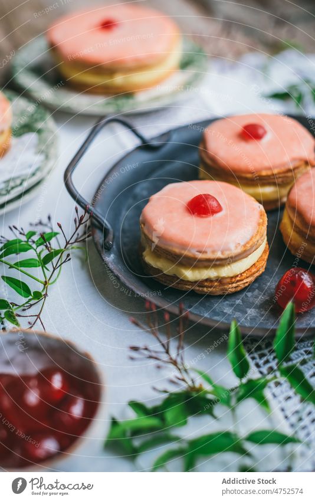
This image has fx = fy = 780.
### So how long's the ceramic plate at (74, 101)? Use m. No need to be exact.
About 0.13 m, I think.

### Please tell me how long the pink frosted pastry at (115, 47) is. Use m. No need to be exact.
It's 0.09 m long.

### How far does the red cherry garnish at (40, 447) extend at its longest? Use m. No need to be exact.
Probably 0.02 m.

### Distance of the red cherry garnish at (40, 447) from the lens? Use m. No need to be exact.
I'd say 0.36 m.

